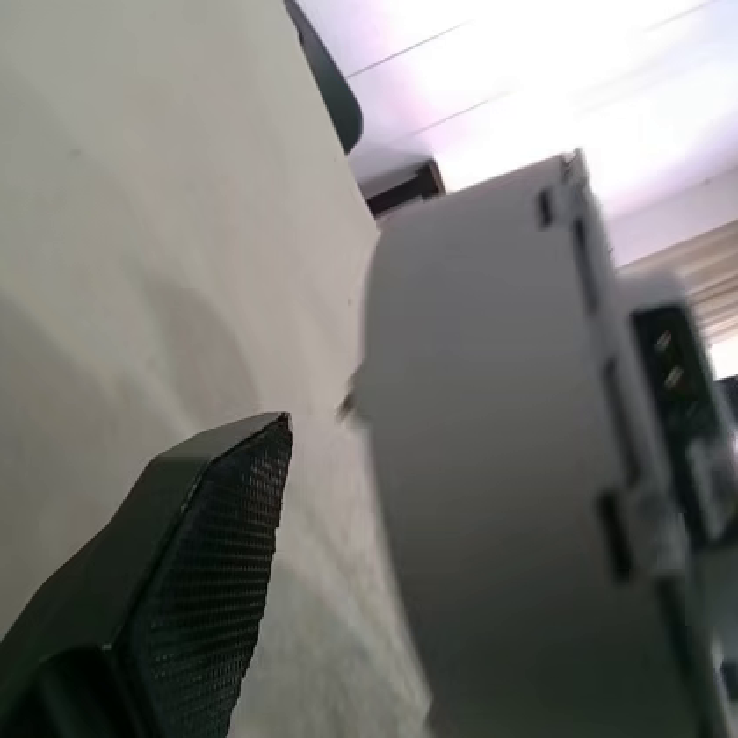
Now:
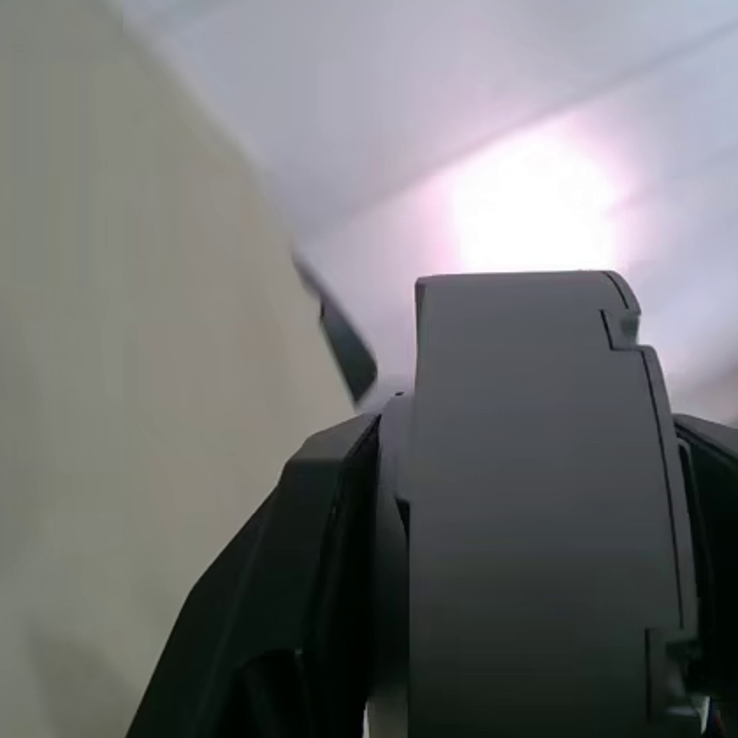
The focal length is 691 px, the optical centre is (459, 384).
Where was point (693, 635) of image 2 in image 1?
on the gripper
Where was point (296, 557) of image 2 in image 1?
on the gripper
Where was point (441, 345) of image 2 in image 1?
moved
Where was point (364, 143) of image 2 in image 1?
out of view
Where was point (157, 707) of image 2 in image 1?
on the gripper
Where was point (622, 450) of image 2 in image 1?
moved
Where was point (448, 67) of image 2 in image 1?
out of view
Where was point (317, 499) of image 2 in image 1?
on the gripper
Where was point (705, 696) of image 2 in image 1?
on the gripper
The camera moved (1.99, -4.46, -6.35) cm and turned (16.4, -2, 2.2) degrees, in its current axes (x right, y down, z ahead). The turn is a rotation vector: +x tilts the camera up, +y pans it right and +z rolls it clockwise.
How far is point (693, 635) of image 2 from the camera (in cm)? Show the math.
In image 1: it moves with the camera, so can't triangulate
Depth: about 6.7 cm
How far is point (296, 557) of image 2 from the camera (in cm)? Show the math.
In image 1: it moves with the camera, so can't triangulate
Depth: about 6.6 cm
